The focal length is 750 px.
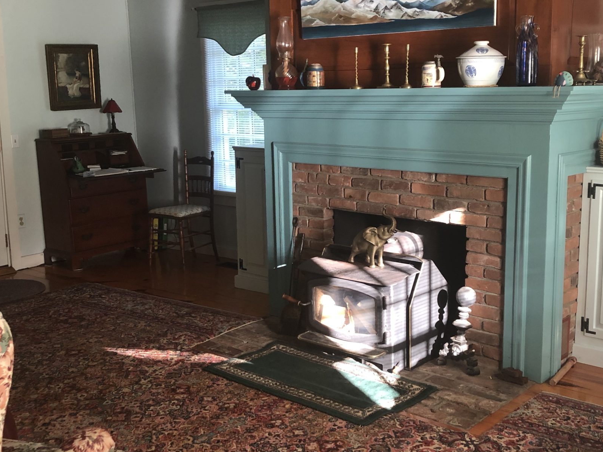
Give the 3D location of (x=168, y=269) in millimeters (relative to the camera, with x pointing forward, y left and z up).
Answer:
(6140, 1082, -357)

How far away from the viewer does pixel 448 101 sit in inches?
144

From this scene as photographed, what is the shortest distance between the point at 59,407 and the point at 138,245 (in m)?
3.15

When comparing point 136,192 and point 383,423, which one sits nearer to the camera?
point 383,423

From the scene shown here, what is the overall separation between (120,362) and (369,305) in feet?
4.57

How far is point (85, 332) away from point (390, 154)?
7.05 ft

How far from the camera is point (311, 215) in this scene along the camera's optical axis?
15.0ft

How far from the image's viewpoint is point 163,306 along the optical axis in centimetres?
509

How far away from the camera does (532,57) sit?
339cm

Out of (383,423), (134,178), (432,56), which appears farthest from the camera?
(134,178)

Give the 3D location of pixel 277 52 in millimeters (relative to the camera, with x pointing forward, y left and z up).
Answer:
(4473, 139, 1031)

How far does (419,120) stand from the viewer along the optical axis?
385 centimetres

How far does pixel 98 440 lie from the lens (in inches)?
79.2

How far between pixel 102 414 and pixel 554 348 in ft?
7.25

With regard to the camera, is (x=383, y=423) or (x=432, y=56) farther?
(x=432, y=56)

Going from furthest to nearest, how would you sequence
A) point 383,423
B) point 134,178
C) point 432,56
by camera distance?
point 134,178
point 432,56
point 383,423

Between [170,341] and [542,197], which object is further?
[170,341]

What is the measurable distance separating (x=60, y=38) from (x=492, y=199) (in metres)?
4.36

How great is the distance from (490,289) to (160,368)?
177cm

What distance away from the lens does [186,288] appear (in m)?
5.55

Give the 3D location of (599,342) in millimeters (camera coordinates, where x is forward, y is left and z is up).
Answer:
(3822, -1533, -601)

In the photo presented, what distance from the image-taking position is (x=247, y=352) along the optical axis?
13.6 ft

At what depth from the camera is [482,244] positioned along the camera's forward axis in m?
3.80
